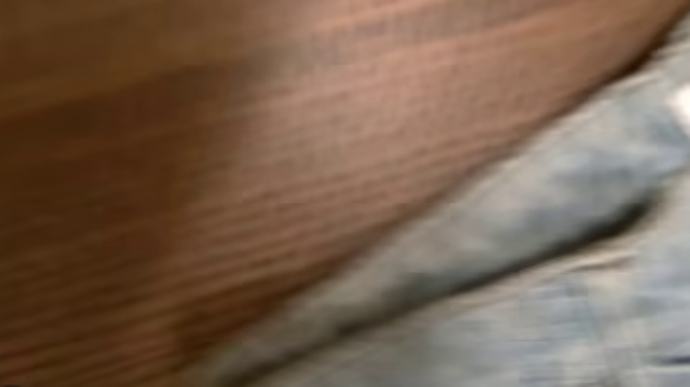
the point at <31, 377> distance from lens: 0.194 meters
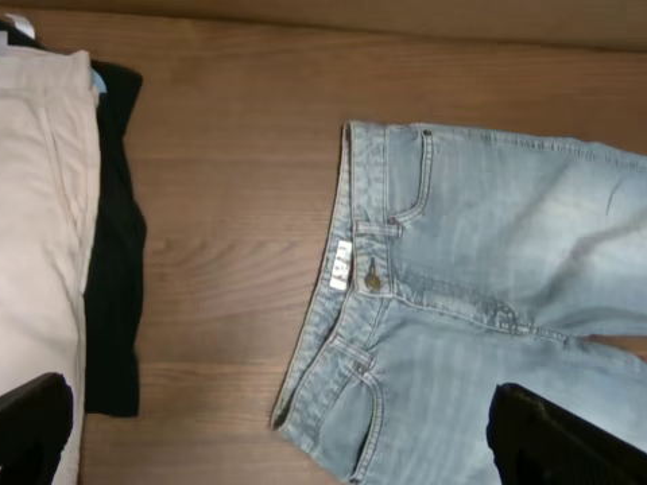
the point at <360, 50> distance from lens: 0.522 meters
